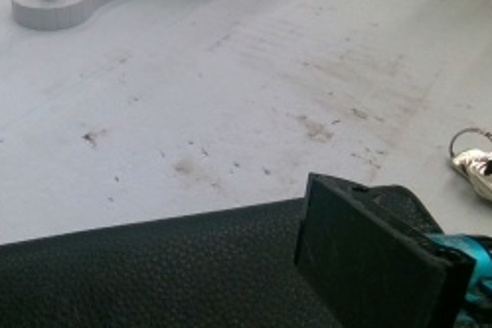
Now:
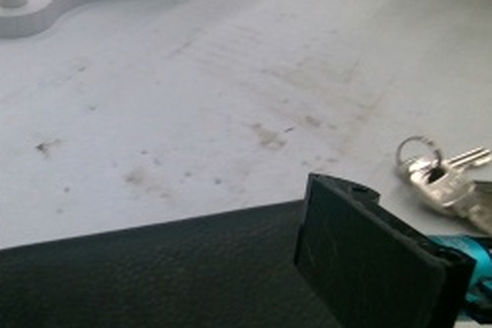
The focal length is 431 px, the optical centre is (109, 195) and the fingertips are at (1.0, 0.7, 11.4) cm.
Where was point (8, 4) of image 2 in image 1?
out of view
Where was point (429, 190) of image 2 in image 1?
[487, 182]
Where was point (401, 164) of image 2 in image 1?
[454, 156]
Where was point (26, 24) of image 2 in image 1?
[65, 16]
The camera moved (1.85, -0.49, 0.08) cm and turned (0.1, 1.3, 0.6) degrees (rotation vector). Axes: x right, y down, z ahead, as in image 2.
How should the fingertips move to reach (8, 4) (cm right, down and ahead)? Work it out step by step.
In image 1: out of view, so can't triangulate
Depth ≈ 30.0 cm
Right of the camera = (x - centre x) * depth / focal length = (8 - 109) * 30.0 / 431 = -7.0 cm
Down from the camera = (y - centre y) * depth / focal length = (4 - 195) * 30.0 / 431 = -13.3 cm
Offset = (right, down, depth) - fingertips = (-7.0, -13.3, 30.0) - (1.0, 0.7, 11.4) = (-8.0, -14.0, 18.6) cm
If I closed now, would that point be between the fingertips? no
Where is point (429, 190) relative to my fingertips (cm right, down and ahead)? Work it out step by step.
In image 1: (487, 182)
Lens distortion: small
Corrected for the turn = (487, 182) rotated by (-0.1, -1.3, -0.6) degrees = (470, 179)
Shift in x = 470 - 429 = 41 px
Pixels from centre = 470 - 109 = 361 px
Depth = (focal length * move right - pixels from centre * move ahead) / shift = (431 * 1.85 - 361 * 0.08) / 41 = (797.35 - 28.88) / 41 = 768.47 / 41 = 18.7 cm
Right of the camera ≈ 14.1 cm
Down from the camera ≈ -0.2 cm
Offset = (right, down, depth) - fingertips = (14.1, -0.2, 18.7) - (1.0, 0.7, 11.4) = (13.1, -0.9, 7.3) cm
If I closed now, would that point be between the fingertips? no
